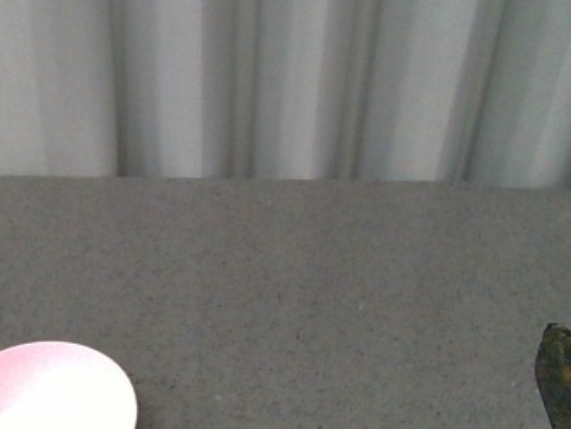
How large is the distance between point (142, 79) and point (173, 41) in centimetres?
5.6

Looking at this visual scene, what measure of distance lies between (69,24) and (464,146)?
441mm

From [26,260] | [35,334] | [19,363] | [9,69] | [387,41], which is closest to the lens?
[19,363]

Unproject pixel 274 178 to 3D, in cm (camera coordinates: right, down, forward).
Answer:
(-1.4, -4.0, 76.7)

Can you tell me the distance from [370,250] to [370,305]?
7.9 cm

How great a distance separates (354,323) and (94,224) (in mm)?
259

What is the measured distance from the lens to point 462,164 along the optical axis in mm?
797

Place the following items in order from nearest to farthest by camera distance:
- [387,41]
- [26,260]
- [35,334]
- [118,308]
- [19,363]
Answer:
[19,363] → [35,334] → [118,308] → [26,260] → [387,41]

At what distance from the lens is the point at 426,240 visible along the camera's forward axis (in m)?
0.66

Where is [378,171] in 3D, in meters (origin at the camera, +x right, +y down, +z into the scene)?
(0.102, -0.049, 0.787)

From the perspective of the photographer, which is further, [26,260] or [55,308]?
[26,260]

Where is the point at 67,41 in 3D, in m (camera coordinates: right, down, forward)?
(-0.207, -0.165, 0.623)

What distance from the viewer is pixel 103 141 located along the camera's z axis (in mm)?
697

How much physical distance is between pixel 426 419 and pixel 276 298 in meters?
0.15

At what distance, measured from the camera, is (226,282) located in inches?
22.62

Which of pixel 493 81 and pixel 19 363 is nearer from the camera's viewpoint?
pixel 19 363

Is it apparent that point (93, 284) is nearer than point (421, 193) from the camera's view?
Yes

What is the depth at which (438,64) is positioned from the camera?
70.2 cm

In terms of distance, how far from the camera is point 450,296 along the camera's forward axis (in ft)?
1.93

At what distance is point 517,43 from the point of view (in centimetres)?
72.4

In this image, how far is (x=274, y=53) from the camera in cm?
69.5

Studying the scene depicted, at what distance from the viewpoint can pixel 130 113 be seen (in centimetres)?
70.5

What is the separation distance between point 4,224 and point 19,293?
10.7cm
